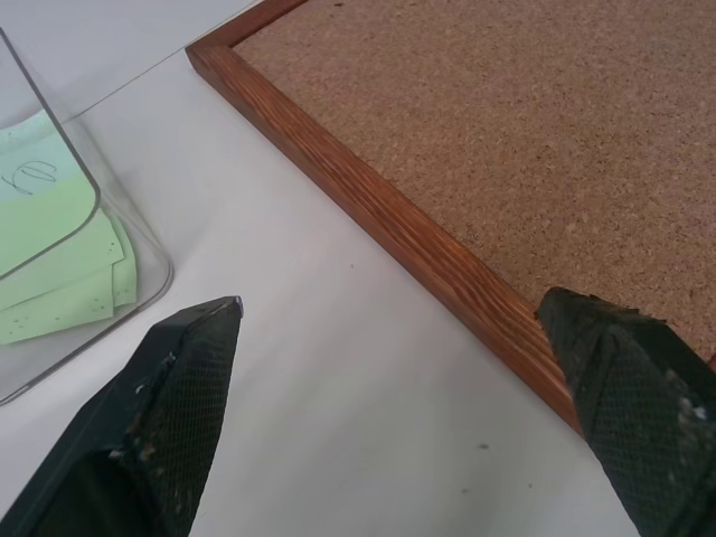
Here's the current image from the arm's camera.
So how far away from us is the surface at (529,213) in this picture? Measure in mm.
~168 millimeters
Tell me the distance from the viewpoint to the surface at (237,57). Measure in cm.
~22.8 centimeters
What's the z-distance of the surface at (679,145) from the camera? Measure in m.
~0.172 meters
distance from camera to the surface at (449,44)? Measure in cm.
~21.4 centimeters
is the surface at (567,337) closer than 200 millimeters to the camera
yes
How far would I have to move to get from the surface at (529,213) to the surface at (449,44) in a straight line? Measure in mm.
~102 millimeters
